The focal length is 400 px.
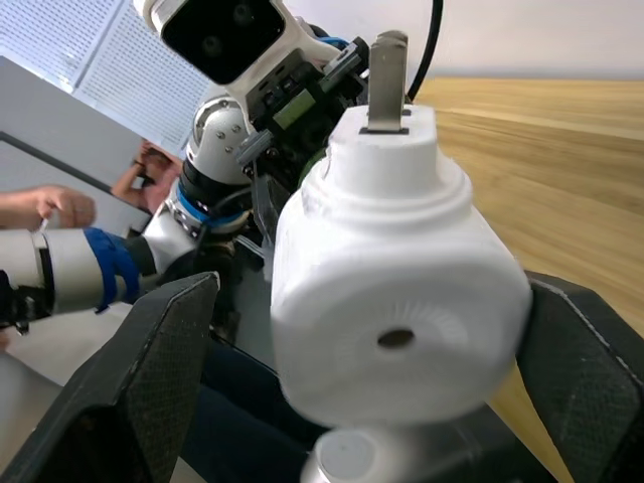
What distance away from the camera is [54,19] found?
3.722 feet

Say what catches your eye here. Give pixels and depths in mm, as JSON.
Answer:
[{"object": "heater", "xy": [397, 302], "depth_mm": 80}]

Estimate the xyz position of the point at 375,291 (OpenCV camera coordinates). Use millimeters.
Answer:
(11, 10, 77)

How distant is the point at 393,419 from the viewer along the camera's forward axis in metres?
0.10

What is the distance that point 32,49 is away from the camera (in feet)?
3.80

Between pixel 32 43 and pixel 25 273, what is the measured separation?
1.25 meters

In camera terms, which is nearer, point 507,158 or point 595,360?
point 595,360

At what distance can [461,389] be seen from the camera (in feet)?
0.32

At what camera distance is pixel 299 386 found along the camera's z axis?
0.10m

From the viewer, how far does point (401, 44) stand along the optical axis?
0.08 m

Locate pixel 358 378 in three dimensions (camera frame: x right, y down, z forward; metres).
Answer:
(0.009, 0.034, 0.094)

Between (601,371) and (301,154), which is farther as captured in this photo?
(301,154)

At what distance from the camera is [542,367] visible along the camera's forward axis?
0.08 m

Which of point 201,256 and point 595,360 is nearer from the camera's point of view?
point 595,360

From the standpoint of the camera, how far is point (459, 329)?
8.6 cm

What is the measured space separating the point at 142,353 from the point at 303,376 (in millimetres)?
41

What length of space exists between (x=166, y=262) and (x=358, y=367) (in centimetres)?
29.0
